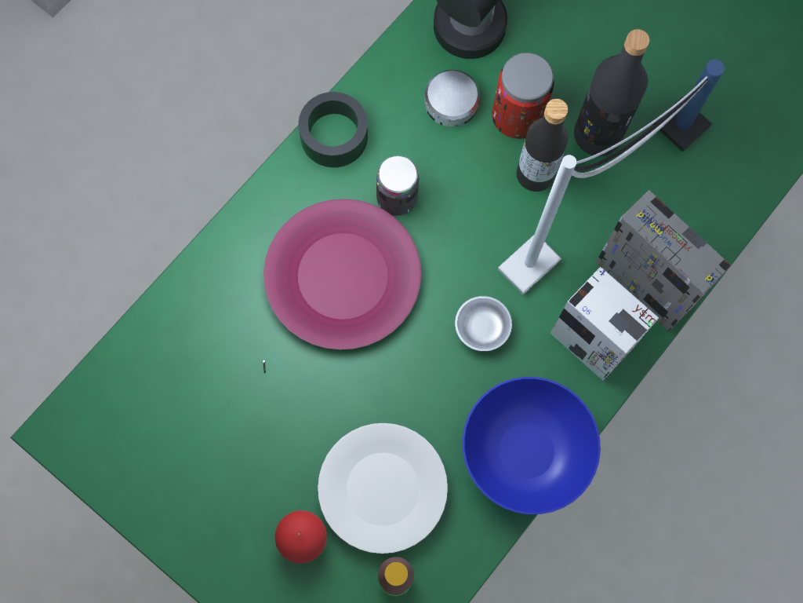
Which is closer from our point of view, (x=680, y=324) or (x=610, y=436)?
(x=680, y=324)

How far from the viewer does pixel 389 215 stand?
5.831ft

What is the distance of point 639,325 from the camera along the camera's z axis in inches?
62.03

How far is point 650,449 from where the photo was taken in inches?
104.71

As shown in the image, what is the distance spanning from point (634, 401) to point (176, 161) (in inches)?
48.28

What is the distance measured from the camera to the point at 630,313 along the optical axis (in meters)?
1.580

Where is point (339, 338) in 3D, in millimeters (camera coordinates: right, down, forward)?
(-91, 55, 1728)

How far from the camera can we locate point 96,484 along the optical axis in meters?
1.678

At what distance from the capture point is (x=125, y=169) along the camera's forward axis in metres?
2.827

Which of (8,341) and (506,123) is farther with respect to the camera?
(8,341)

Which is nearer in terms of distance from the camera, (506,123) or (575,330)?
(575,330)

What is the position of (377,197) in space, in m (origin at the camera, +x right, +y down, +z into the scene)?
(-0.036, -0.157, 1.777)

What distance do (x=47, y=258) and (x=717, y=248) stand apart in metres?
1.635

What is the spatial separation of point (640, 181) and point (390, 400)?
20.36 inches

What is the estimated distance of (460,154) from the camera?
1827mm

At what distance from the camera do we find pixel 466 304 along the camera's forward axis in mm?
1738

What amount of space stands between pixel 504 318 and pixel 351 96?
43.2 centimetres
